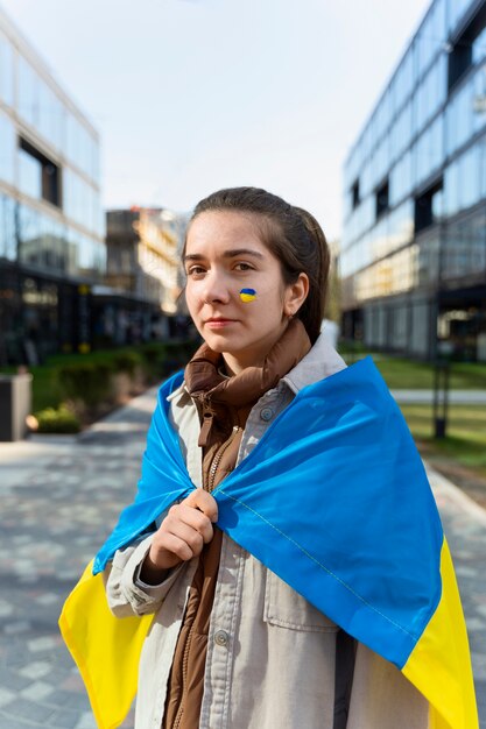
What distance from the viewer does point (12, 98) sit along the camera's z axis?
27688mm

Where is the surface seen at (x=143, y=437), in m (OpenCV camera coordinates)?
(-1.72, 1.27, 11.12)

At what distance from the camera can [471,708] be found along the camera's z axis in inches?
57.9

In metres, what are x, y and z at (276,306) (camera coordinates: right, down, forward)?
(0.08, -0.14, 1.50)

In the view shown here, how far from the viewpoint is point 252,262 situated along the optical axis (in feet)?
4.77

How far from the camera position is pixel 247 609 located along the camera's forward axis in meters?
1.42

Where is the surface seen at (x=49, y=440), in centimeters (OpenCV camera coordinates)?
(-320, 126, 1057)

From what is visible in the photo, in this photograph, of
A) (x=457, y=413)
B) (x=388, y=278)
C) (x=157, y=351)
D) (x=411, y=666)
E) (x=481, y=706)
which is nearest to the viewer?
(x=411, y=666)

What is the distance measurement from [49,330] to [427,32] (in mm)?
23623

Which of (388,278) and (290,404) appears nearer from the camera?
(290,404)

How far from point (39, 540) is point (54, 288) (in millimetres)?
30853

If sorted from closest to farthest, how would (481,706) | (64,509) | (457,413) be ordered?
(481,706)
(64,509)
(457,413)

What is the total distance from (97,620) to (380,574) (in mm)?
903

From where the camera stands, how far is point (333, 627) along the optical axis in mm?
1415

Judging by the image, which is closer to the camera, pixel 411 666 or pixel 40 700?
pixel 411 666

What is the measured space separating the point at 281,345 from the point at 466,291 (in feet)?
92.6

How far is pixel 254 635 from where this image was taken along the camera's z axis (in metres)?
1.41

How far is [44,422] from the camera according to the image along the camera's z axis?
35.8ft

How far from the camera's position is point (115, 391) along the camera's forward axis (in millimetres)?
15250

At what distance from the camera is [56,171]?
35500 mm

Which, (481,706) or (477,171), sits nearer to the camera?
(481,706)

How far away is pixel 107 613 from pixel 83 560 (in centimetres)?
361

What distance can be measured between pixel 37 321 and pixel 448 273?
20.3 meters
